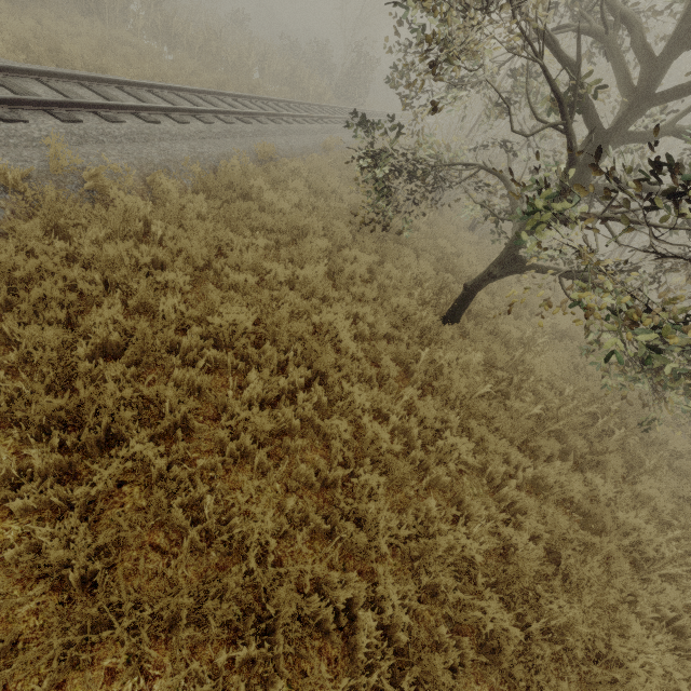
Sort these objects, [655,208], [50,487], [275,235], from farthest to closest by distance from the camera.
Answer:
[275,235] > [655,208] > [50,487]

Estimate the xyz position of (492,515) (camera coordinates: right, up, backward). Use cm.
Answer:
(196, -227, -461)

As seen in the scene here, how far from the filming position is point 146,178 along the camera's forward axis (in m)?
7.07

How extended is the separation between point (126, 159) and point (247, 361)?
5.37 meters

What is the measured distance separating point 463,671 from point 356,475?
80.5 inches

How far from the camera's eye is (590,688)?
3658mm

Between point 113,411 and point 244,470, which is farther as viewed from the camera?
point 244,470

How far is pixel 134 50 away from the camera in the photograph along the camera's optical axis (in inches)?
538

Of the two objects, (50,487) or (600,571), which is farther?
(600,571)

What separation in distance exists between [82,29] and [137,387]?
17280mm

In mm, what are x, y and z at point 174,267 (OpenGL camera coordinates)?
(-2724, 1246, -5500)

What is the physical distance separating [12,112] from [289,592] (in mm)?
8921

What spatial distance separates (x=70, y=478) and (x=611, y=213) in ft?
23.1

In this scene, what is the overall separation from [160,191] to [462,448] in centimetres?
748

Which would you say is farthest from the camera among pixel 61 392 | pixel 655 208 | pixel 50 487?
pixel 61 392

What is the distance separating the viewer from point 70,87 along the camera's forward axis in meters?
8.13

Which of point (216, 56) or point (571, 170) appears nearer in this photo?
point (571, 170)

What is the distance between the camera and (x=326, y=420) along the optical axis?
447 cm

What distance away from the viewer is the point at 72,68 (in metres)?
10.4

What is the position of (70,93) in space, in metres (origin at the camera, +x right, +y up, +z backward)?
(-6.18, 5.67, -7.77)

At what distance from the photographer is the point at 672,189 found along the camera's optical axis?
305 cm

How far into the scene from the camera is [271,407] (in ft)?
15.4

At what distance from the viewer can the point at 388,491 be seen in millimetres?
4457
